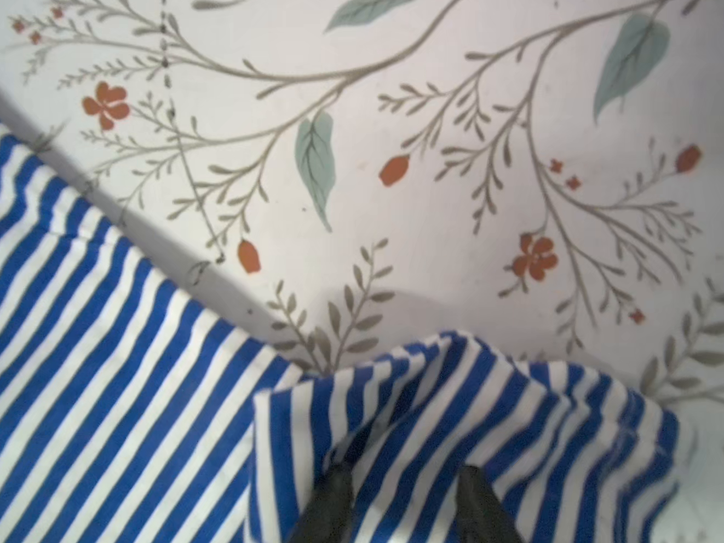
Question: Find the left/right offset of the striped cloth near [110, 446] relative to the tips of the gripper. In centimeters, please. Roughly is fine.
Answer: 8 left

